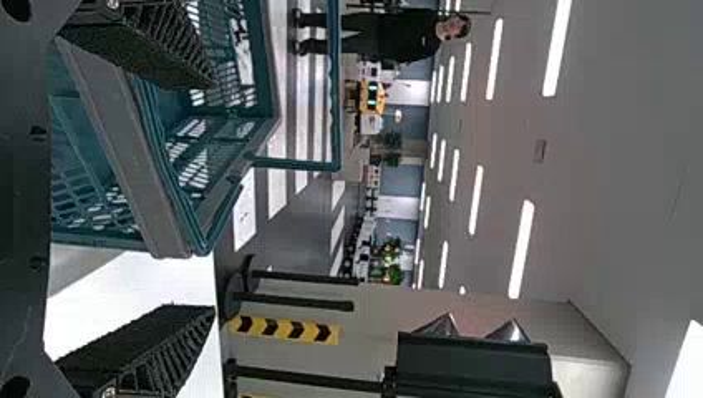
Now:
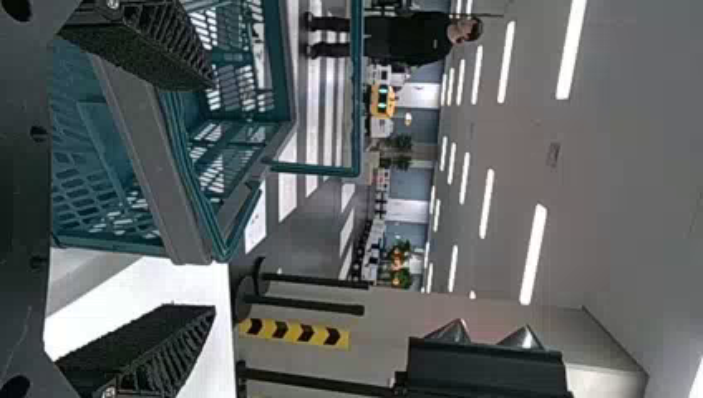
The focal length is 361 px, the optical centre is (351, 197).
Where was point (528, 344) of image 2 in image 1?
[515, 337]
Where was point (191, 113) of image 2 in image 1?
[173, 108]
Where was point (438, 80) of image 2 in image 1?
[428, 77]
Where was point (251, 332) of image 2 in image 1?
[241, 330]
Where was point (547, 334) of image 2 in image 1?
[534, 327]
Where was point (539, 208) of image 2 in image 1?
[527, 203]
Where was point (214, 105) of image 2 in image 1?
[197, 100]
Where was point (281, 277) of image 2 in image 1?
[270, 274]
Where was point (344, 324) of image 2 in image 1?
[333, 320]
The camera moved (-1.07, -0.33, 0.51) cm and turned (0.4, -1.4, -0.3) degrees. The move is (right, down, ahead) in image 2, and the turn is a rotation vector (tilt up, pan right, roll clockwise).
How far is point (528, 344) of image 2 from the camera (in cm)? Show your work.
Same point in image 1: (515, 337)
Lens distortion: small
Corrected for the turn = (515, 337) rotated by (-0.4, 1.4, 0.3) degrees = (525, 342)
Disparity in x = 525 - 528 = -3 px, too small to triangulate
Depth ~ 180.2 cm
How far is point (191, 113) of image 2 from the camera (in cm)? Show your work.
Same point in image 1: (173, 108)
Lens distortion: small
Corrected for the turn = (173, 108) rotated by (-0.4, 1.4, 0.3) degrees = (185, 111)
Disparity in x = 185 - 191 = -6 px, too small to triangulate
Depth ~ 51.8 cm
